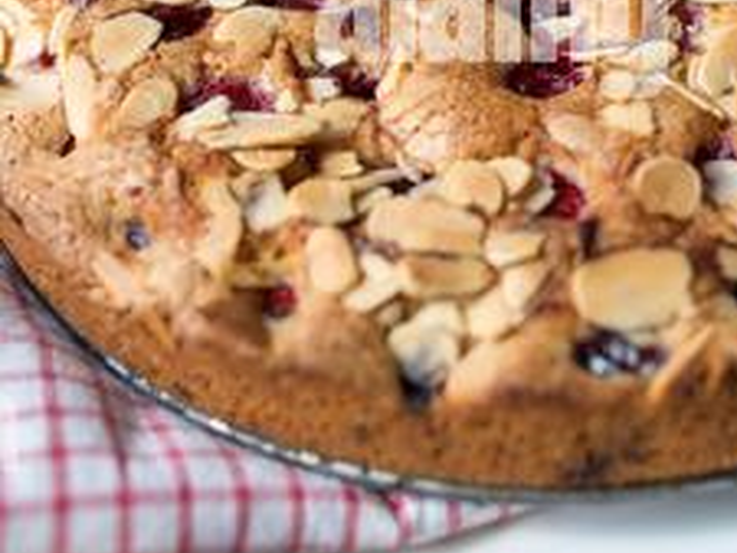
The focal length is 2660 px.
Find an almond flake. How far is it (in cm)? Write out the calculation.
Position in the image: (633, 289)
Opposite edges: (574, 296), (689, 283)
Span in pixels = √((689 - 574)² + (296 - 283)²) = 116 px
Physical span ≈ 2.0 cm
Distance = focal length · physical span / span in pixels = 2660 · 2.0 / 116 = 45.9 cm
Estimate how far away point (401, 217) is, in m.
0.48
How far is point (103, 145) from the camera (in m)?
0.50
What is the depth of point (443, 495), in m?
0.46
